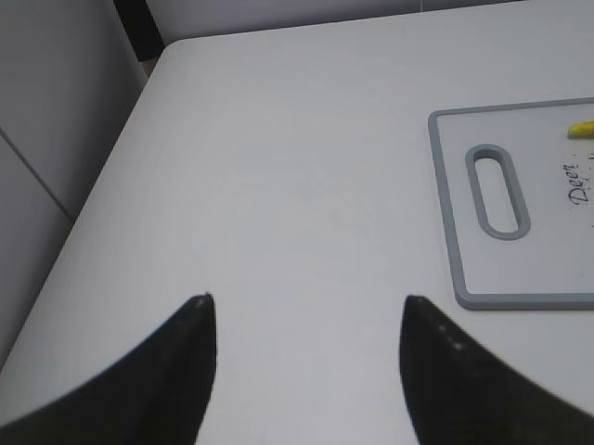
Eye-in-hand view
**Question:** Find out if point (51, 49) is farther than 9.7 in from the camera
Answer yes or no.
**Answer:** yes

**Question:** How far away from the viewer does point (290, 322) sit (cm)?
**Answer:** 37.0 cm

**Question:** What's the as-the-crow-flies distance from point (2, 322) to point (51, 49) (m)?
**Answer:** 0.298 m

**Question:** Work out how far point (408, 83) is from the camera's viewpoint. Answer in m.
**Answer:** 0.539 m

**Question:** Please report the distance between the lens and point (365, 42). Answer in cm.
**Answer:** 61.2 cm

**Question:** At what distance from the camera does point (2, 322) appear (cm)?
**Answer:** 41.0 cm

